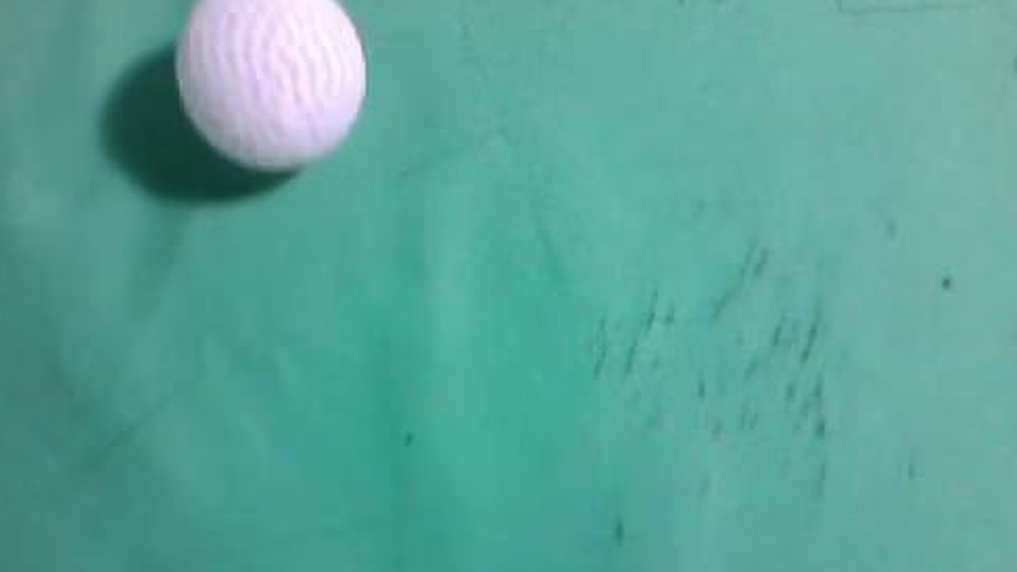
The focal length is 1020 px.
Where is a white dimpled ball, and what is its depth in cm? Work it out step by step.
Position in the image: (270, 63)
Edge pixels: (178, 69), (364, 69)
Size in pixels = 364 - 178 = 186 px
True size: about 3.8 cm
Distance from the camera = focal length * true size / size in pixels = 1020 * 3.8 / 186 = 20.8 cm
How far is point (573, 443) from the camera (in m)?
0.237
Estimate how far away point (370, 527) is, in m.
0.237
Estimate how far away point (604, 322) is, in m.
0.239
